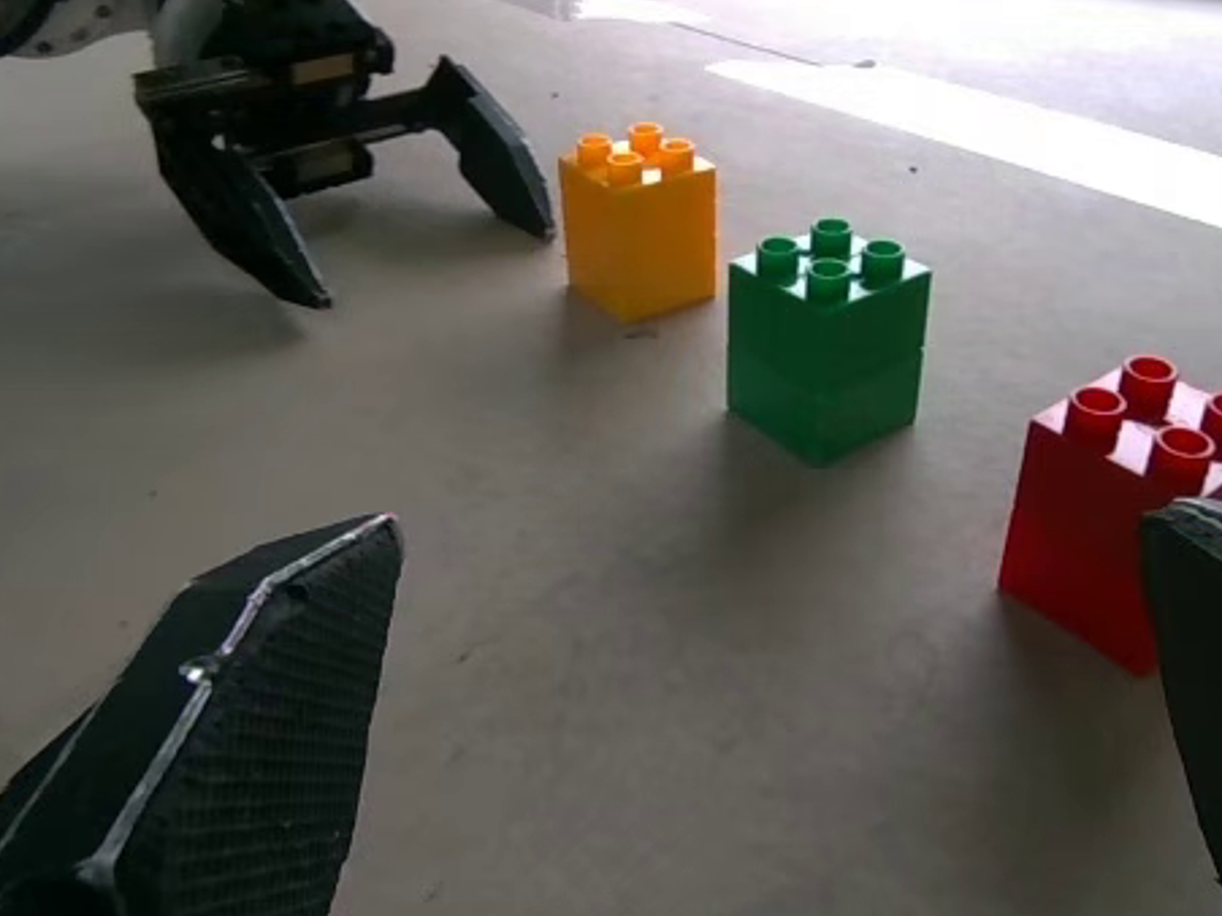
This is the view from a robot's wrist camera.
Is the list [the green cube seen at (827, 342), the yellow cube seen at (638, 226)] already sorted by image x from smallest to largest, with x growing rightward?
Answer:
no
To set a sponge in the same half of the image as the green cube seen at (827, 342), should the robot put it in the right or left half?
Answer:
right
